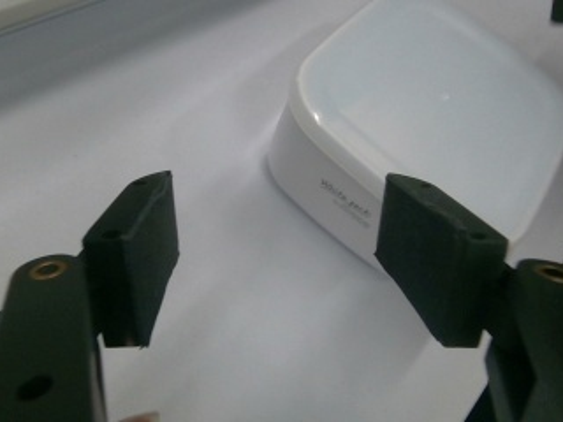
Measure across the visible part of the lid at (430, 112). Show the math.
True span ≈ 11.8 cm
Edges: (327, 38), (545, 194)
Span in the image = √((545 - 327)² + (194 - 38)²) = 268 px
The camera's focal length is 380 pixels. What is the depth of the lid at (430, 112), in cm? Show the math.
Distance from the camera = focal length · true span / span in the image = 380 · 11.8 / 268 = 16.7 cm
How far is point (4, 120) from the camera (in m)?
0.184
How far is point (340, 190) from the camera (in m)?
0.166
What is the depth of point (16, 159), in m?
0.178
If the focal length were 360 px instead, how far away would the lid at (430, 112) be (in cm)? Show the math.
Distance from the camera = focal length · true span / span in the image = 360 · 11.8 / 268 = 15.9 cm
